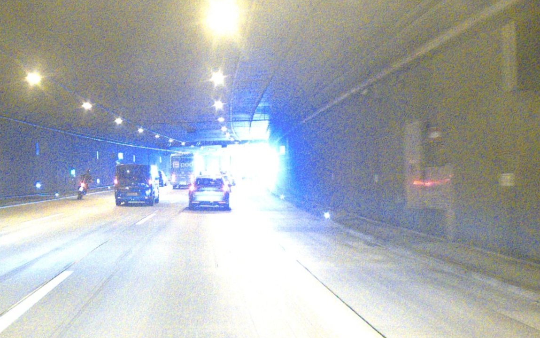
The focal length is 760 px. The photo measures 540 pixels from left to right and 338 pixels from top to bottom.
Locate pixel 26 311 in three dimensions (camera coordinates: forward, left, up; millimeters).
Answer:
(8315, 2735, -1527)

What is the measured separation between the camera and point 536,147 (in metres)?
12.2

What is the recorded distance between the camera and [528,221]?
41.5 ft

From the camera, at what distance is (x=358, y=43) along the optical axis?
23101mm

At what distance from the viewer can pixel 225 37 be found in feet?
69.0

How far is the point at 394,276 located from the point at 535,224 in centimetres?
243

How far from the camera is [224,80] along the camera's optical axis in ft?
102

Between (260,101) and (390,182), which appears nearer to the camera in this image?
(390,182)

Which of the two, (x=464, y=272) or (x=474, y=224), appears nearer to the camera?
(x=464, y=272)

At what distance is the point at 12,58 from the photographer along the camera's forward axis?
21.9 m

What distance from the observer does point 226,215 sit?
28847 mm

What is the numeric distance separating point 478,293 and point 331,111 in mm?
21648

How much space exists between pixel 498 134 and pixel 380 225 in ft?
26.7

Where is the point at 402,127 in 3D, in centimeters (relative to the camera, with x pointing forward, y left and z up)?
(2023, -346, 104)

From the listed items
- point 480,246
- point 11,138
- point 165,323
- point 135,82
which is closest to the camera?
point 165,323

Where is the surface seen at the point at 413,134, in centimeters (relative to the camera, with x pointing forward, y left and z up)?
(1910, -352, 80)

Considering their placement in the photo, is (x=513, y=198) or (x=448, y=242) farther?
(x=448, y=242)

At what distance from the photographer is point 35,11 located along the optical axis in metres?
16.6

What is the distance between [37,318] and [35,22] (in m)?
11.5

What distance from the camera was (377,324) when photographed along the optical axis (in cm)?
810

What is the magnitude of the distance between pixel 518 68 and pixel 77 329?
24.5 ft

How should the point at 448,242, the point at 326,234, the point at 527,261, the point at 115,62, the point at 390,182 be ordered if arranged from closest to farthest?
1. the point at 527,261
2. the point at 448,242
3. the point at 326,234
4. the point at 390,182
5. the point at 115,62

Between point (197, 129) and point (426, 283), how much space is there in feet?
179
